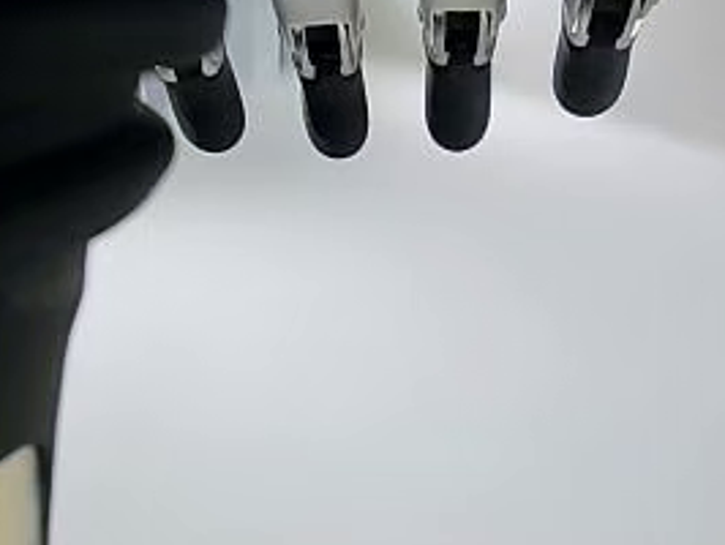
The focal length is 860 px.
Query: Could you tell me how far apart the point at (530,341) and the point at (421,361) really are? Roughly is fine.
Result: About 155mm.
Query: I need to know: is the point at (644,480) over 2000mm from the camera? (Y/N)
Result: N.
Query: Please report the distance between the lens and the point at (650,391). Roughly is fine.
Result: About 1105mm.
Query: i need the depth for the point at (282,470)
Roughly is fine.
Result: About 1005mm.
Query: Tell me the distance from the viewpoint to the point at (478,69). Roughly is fine.
Result: About 192mm.
Query: Which is closest to the camera between the point at (516,530) and the point at (421,361)?
Result: The point at (516,530).
Query: Find the depth of the point at (530,341). Roughly is fine.
Result: About 1165mm.
